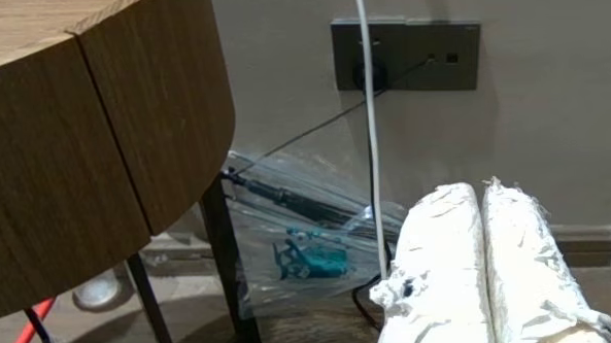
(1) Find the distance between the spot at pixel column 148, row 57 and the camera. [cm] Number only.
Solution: 43.8
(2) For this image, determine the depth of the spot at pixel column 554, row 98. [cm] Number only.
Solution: 80.5
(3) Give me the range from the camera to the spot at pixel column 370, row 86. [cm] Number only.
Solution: 78.7
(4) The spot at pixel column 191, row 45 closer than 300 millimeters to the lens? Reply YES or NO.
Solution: NO
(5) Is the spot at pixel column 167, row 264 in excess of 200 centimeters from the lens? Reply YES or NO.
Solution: NO
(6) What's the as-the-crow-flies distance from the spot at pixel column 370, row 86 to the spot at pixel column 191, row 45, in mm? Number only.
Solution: 350
